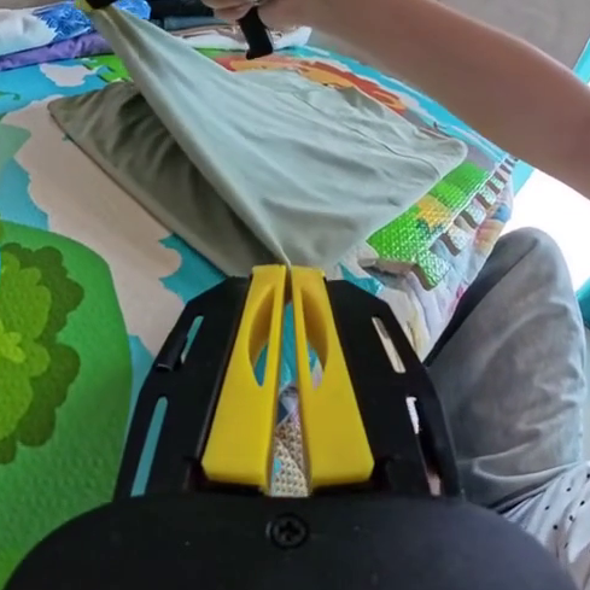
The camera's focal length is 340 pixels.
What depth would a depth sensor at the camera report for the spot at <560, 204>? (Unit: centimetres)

189.3 centimetres

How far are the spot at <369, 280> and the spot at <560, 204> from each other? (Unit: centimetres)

247.6 centimetres

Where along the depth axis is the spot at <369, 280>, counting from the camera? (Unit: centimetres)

30.0 centimetres

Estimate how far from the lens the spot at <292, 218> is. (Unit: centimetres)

31.7 centimetres

